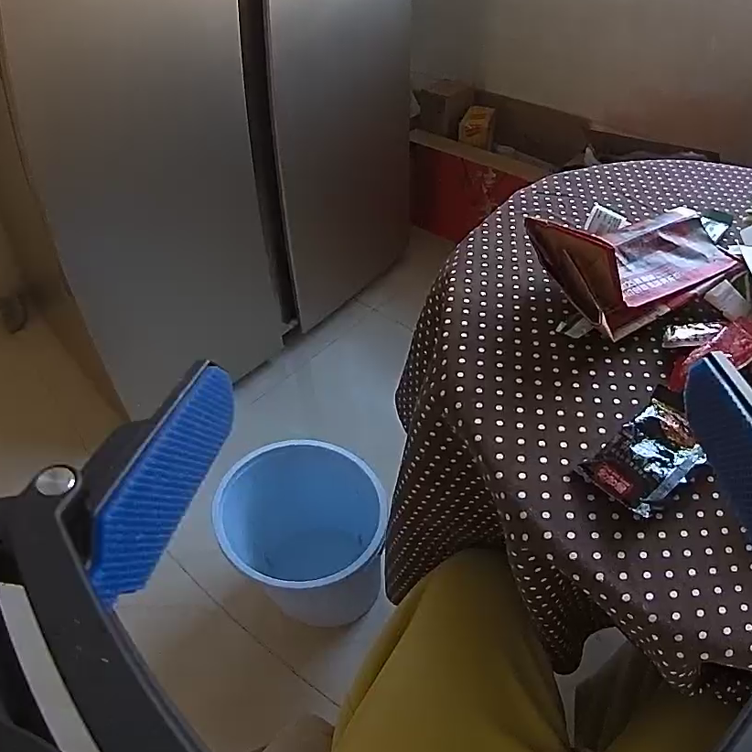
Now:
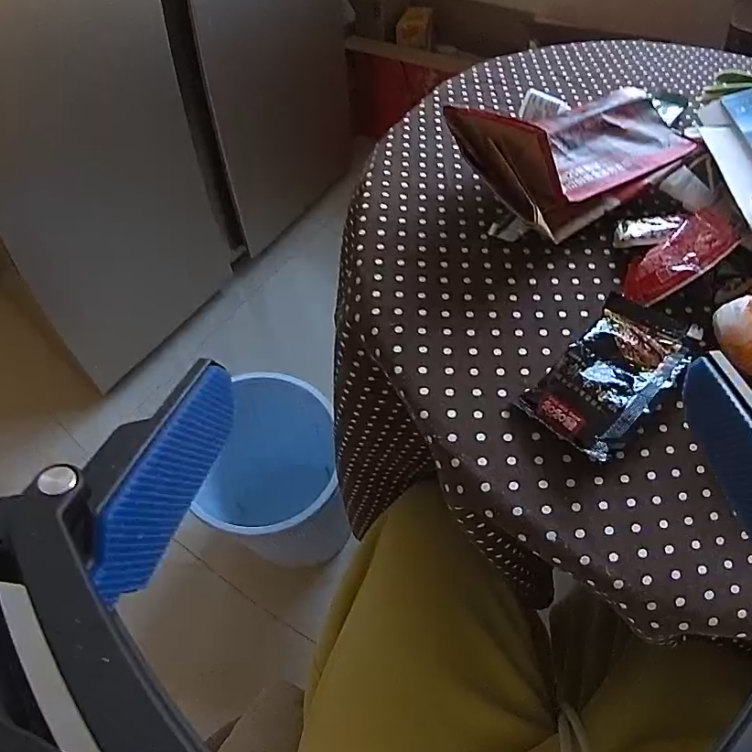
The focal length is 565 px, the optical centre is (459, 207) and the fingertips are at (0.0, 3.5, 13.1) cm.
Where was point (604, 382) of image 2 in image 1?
[649, 456]
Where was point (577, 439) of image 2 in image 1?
[625, 500]
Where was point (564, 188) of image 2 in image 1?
[624, 296]
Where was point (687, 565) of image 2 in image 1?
[710, 605]
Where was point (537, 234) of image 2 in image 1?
[598, 333]
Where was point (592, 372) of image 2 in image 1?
[640, 447]
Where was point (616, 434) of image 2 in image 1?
[657, 497]
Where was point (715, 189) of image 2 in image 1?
[751, 301]
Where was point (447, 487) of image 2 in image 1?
[512, 535]
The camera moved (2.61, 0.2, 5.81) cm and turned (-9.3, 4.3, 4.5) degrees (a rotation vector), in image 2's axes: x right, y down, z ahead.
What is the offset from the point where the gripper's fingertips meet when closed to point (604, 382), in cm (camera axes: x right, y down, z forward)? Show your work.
Same point in image 1: (649, 456)
Lens distortion: too large to triangulate
Depth ≈ 25.1 cm
Right of the camera ≈ 6.8 cm
Down from the camera ≈ 8.3 cm
Offset = (right, down, depth) - fingertips = (6.8, 8.3, 25.1) - (0.0, 3.5, 13.1) = (6.8, 4.8, 12.0) cm
Between the fingers? no
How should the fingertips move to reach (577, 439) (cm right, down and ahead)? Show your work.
Same point in image 1: (625, 500)
Lens distortion: too large to triangulate
Depth ≈ 22.9 cm
Right of the camera ≈ 5.2 cm
Down from the camera ≈ 10.2 cm
Offset = (right, down, depth) - fingertips = (5.2, 10.2, 22.9) - (0.0, 3.5, 13.1) = (5.2, 6.7, 9.8) cm
Between the fingers? no
